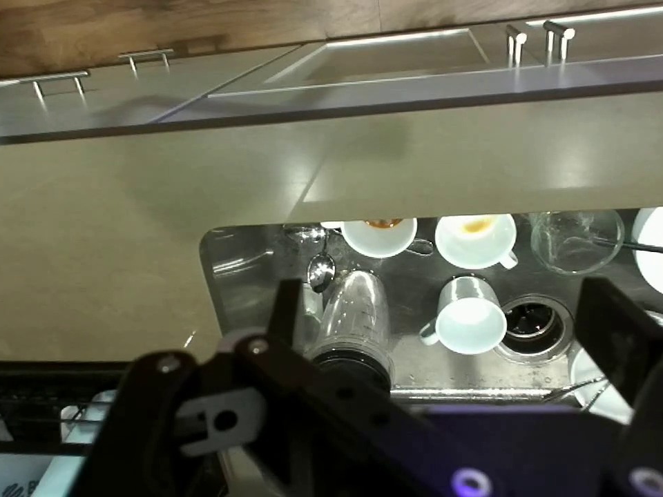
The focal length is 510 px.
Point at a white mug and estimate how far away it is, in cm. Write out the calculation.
Position in the image: (467, 326)
Opposite edges: (453, 350), (488, 284)
Size in the image = √((488 − 453)² + (350 − 284)²) = 75 px
Real size ≈ 9.8 cm
Distance from the camera = focal length × real size ÷ size in the image = 510 × 9.8 ÷ 75 = 66.6 cm
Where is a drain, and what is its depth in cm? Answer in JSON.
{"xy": [537, 339], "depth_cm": 74.5}
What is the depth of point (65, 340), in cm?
58.6
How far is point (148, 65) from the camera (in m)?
1.12
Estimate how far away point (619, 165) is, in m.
0.40
